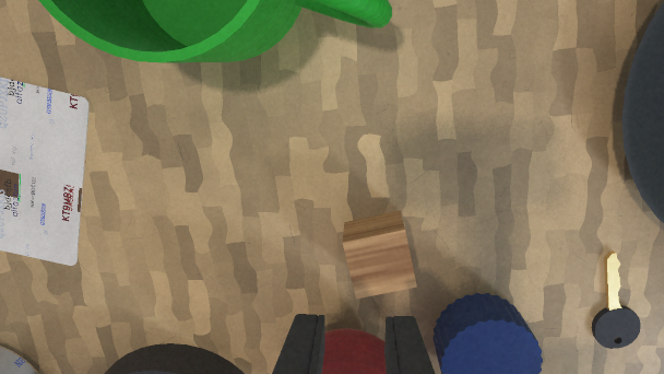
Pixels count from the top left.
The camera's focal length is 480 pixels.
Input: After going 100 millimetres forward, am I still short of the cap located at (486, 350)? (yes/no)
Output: No
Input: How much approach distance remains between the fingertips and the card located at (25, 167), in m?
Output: 0.10 metres
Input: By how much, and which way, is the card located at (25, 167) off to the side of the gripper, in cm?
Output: Left by 16 centimetres
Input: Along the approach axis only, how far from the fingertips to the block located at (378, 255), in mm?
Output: 70 millimetres
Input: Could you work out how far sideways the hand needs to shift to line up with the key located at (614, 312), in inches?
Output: Right by 5 inches
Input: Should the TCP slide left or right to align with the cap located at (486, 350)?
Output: Right
